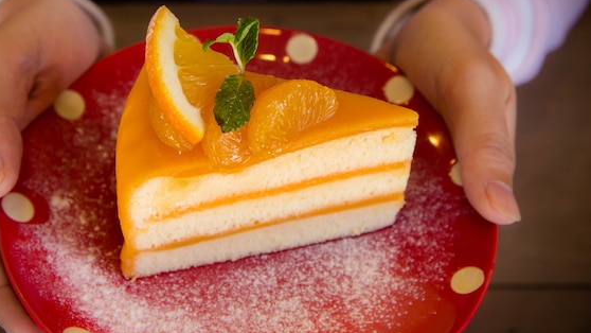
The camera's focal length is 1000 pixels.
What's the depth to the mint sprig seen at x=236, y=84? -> Approximately 0.341m.
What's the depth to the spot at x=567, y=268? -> Approximately 0.425m.
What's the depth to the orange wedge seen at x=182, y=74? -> Approximately 0.348m.
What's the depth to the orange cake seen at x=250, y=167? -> Approximately 0.359m.
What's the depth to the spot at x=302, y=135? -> Approximately 0.356m.
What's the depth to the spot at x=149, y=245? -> Approximately 0.362m.
